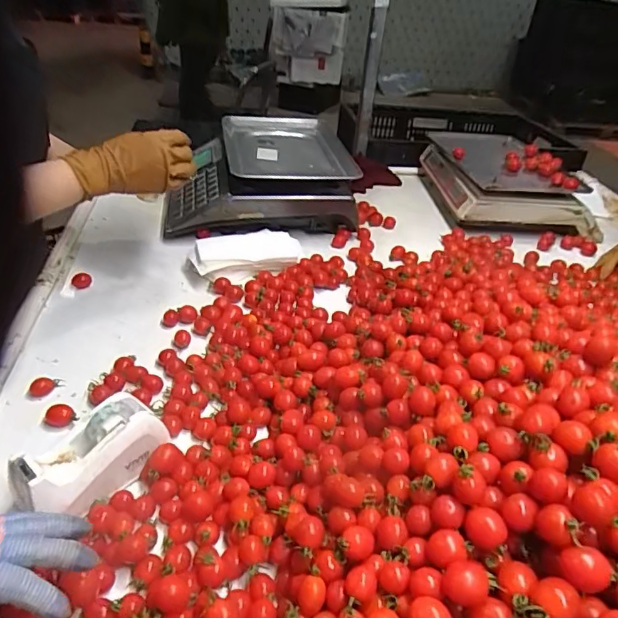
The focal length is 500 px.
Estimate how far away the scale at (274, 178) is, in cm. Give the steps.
Edges: (167, 195), (352, 186)
Actual size ~ 37.6 cm
Size in the image = sqrt((352 - 167)**2 + (195 - 186)**2) = 185 px
Depth = focal length * actual size / size in the image = 500 * 37.6 / 185 = 101.6 cm
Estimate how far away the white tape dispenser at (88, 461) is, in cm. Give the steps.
Edges: (13, 508), (159, 419)
Actual size ~ 16.4 cm
Size in the image = sqrt((159 - 13)**2 + (508 - 419)**2) = 171 px
Depth = focal length * actual size / size in the image = 500 * 16.4 / 171 = 48.0 cm
